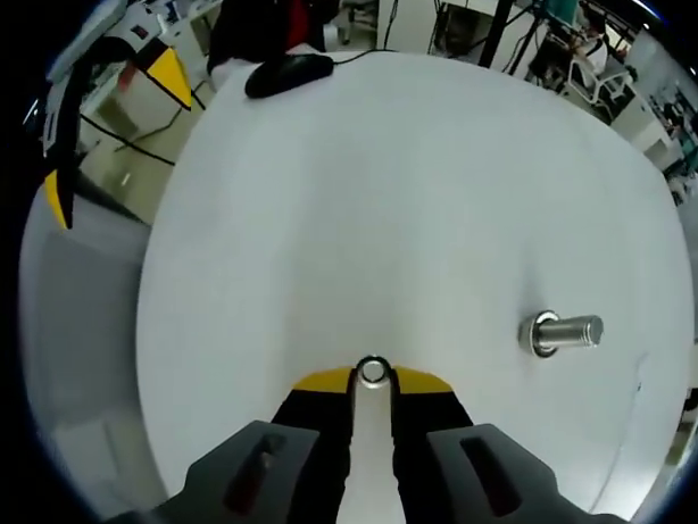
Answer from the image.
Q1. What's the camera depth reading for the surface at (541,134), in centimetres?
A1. Approximately 19.1 cm.

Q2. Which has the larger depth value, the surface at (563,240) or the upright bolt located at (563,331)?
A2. The surface at (563,240).

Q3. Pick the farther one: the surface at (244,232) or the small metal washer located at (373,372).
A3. The surface at (244,232).

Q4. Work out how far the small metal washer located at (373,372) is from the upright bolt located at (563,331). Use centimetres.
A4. Approximately 11.6 cm.

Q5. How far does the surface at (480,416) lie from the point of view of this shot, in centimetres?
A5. Approximately 12.6 cm.

